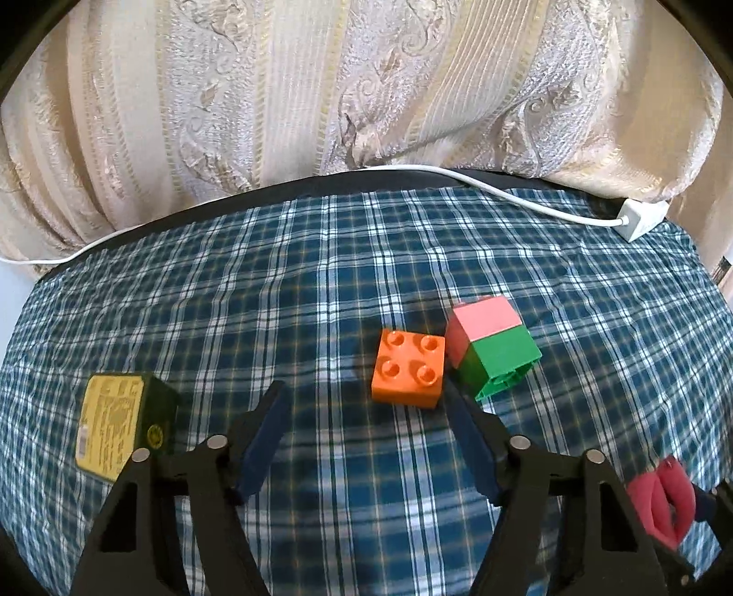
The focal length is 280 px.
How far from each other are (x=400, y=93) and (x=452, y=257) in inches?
6.41

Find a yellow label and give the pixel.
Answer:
[122,424]

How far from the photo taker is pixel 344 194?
0.843 feet

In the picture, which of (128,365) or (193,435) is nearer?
(193,435)

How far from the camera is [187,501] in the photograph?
0.325ft

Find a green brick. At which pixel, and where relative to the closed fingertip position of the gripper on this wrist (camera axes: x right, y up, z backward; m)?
(502, 362), offset (0.059, 0.012, 0.019)

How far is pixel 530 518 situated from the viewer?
0.140 ft

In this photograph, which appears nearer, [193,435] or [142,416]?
[142,416]

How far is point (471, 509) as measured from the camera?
98 mm

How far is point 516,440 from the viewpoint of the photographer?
7.0 cm

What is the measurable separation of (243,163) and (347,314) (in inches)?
8.62

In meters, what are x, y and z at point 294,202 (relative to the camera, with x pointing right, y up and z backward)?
(-0.070, 0.104, -0.251)

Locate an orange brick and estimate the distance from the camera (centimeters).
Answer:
(408, 369), 12.5 centimeters

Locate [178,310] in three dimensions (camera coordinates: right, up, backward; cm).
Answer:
(-14.1, 0.0, -17.6)

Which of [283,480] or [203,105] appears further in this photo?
[203,105]

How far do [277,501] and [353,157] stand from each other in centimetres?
29.6

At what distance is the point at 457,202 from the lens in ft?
0.800

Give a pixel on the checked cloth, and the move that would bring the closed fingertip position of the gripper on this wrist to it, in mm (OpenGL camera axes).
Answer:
[321,284], offset (-30, 52, -52)

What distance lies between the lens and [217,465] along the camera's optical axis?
61 mm

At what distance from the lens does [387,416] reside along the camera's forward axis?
5.13 inches

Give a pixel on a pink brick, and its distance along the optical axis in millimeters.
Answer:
[481,319], 126 millimeters

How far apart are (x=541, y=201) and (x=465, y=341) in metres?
0.235
